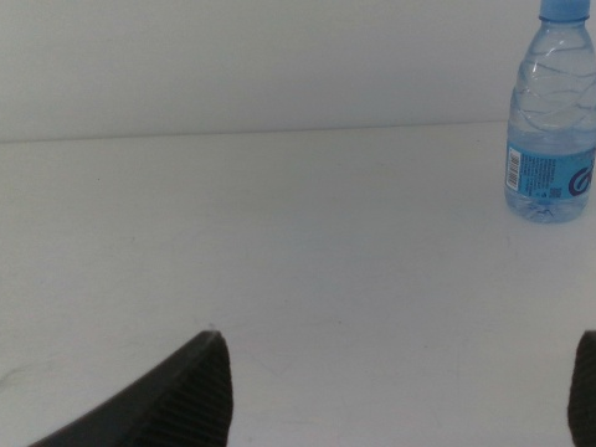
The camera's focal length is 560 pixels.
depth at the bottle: 39.4 centimeters
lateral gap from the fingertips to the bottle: 12.1 centimeters to the right
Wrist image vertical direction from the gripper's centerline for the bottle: up
